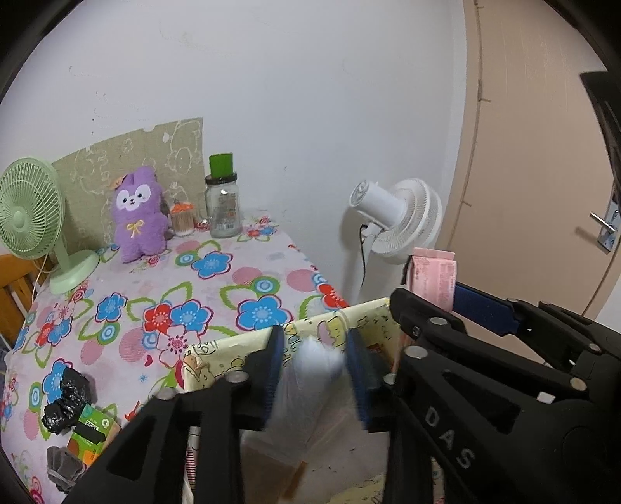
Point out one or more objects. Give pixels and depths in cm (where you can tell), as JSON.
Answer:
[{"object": "black bag", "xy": [68, 403]}, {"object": "flowered tablecloth", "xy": [217, 287], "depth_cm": 38.4}, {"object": "pink pack", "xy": [433, 277], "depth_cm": 13.0}, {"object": "blurred white soft packet", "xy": [311, 384], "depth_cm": 9.8}, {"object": "green desk fan", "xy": [31, 217]}, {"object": "purple plush", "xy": [136, 215], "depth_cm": 41.1}]

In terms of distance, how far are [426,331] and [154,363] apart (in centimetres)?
32.0

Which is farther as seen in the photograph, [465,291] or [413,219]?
[413,219]

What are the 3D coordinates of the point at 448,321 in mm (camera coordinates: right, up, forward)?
(55, -21, 85)

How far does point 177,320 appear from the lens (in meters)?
0.315

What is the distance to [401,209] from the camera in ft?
2.220

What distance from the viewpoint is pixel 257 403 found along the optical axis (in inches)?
2.57

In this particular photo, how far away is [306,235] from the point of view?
0.813m

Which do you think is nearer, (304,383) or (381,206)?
(304,383)

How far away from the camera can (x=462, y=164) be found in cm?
87.9

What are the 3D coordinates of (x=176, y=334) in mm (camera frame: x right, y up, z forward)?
(-196, -91, 293)

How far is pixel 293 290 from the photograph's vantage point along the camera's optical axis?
0.393m

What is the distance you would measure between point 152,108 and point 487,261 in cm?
134.7

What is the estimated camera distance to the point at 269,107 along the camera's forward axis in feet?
1.730

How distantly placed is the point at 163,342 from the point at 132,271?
0.782ft

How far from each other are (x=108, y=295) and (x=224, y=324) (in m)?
0.273

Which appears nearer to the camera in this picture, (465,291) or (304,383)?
(304,383)

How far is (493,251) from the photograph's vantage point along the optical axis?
33.33 inches
